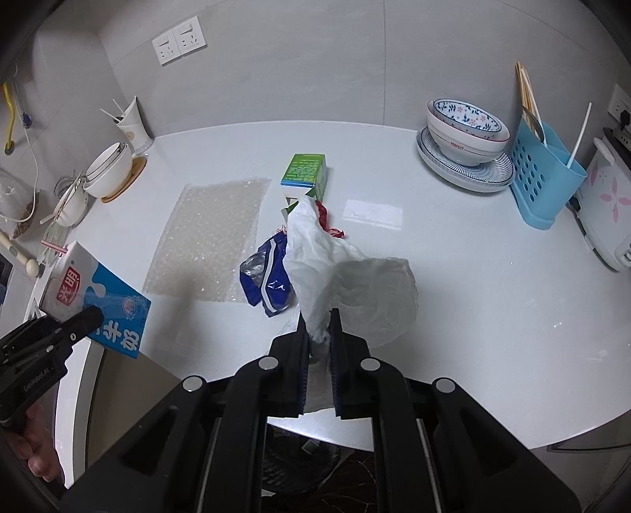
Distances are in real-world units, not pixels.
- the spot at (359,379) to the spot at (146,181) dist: 0.653 metres
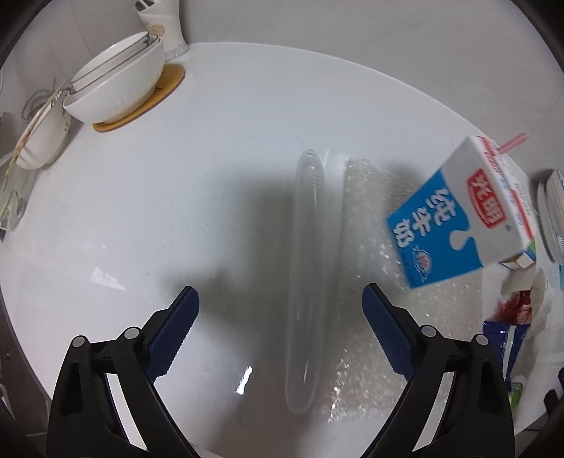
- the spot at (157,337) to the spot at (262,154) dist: 0.179 metres
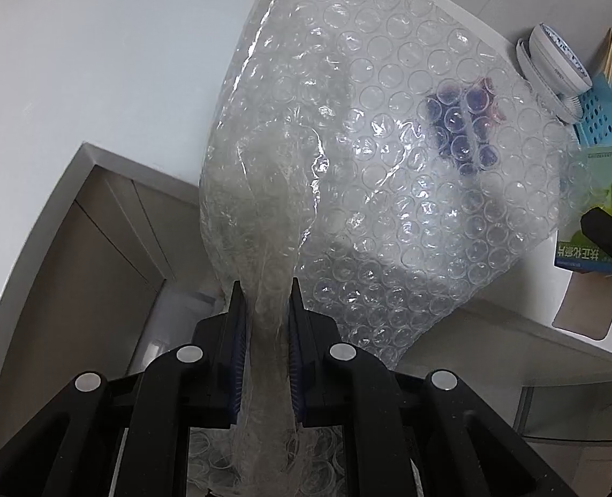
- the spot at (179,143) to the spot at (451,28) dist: 0.200 metres
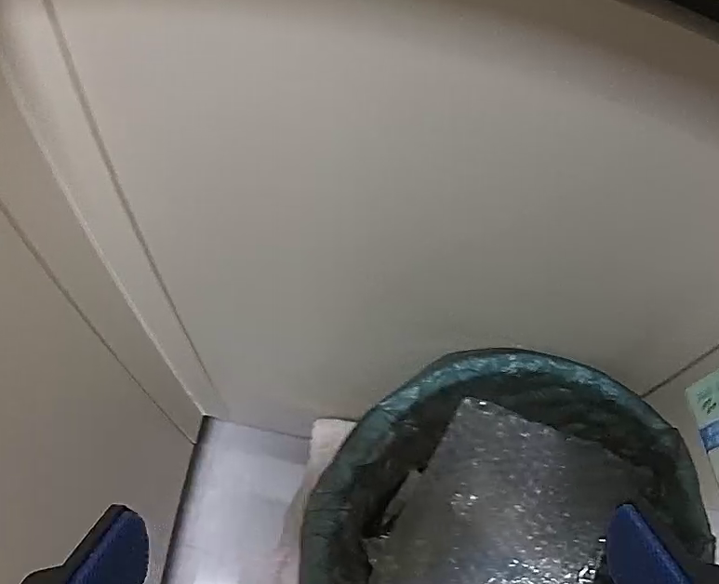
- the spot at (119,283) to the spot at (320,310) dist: 0.163 metres
